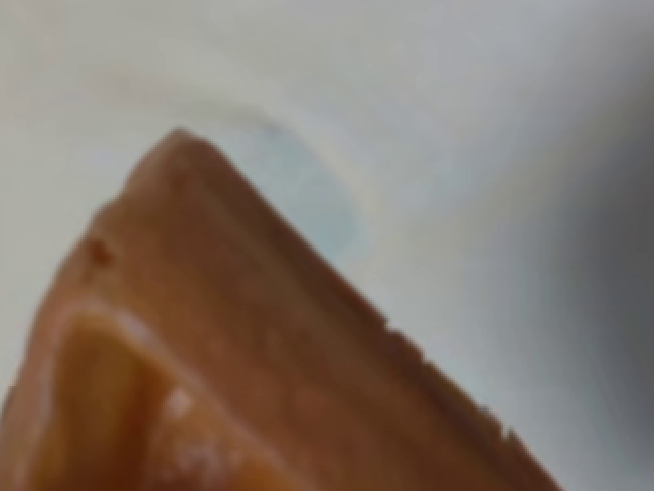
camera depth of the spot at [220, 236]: 9.3 cm.
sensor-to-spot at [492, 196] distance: 26.1 cm.
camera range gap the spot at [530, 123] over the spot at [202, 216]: 16.6 cm.
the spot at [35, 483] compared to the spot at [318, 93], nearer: The spot at [35, 483].
